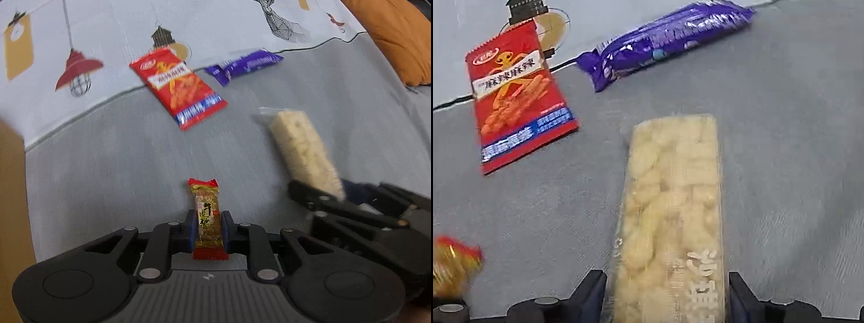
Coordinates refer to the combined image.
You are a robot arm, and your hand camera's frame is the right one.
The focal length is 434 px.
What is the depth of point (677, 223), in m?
0.141
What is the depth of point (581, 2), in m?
0.313
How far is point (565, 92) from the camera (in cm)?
26.8
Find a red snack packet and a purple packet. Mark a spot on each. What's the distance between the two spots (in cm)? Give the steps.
Red snack packet: pixel (516, 102), depth ≈ 26.3 cm
Purple packet: pixel (669, 32), depth ≈ 26.2 cm
Gap in the image plane ≈ 10.7 cm
Depth gap = 26.3 − 26.2 = 0.1 cm
Distance = √(gap in the image plane² + depth gap²) = √(10.7² + 0.1²) = 10.7 cm
